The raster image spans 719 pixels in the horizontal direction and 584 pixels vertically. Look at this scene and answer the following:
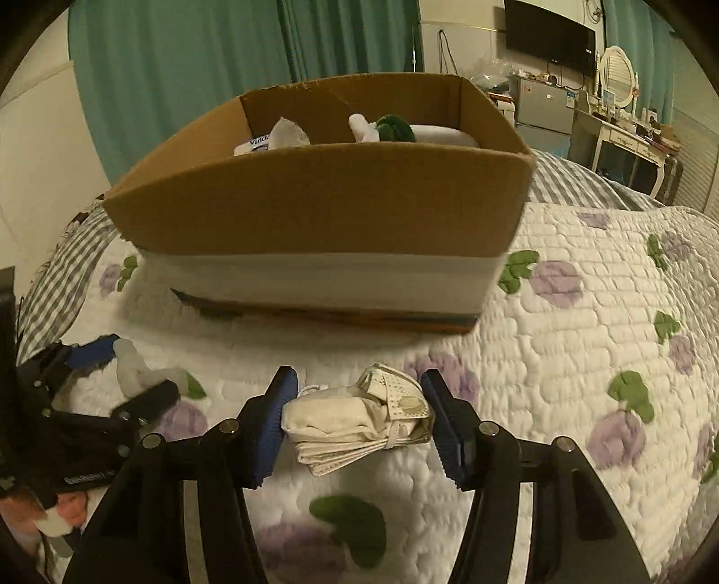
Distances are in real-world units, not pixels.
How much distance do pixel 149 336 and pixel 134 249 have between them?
0.122m

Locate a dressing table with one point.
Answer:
(624, 121)

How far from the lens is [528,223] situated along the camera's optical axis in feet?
0.616

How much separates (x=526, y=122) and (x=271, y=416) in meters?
1.732

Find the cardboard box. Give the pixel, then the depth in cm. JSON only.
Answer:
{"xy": [314, 210], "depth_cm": 8.8}

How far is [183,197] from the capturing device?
0.289 ft

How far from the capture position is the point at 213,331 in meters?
0.175

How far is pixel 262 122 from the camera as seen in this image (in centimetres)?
21.4

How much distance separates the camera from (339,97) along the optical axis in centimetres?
19.2

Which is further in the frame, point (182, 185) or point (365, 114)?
point (365, 114)

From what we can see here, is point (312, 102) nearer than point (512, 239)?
No

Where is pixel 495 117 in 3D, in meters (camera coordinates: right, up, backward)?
(0.065, 0.087, -0.098)

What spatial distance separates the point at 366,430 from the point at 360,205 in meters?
0.075

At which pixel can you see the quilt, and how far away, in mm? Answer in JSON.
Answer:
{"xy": [583, 323], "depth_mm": 131}

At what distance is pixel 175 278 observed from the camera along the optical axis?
14.2 cm

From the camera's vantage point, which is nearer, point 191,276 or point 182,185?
point 182,185

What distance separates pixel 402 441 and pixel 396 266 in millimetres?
67

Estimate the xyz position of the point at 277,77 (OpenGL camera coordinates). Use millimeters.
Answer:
(-489, 1368, -1221)

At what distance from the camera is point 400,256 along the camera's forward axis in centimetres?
10.1

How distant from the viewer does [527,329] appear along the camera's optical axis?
0.459ft
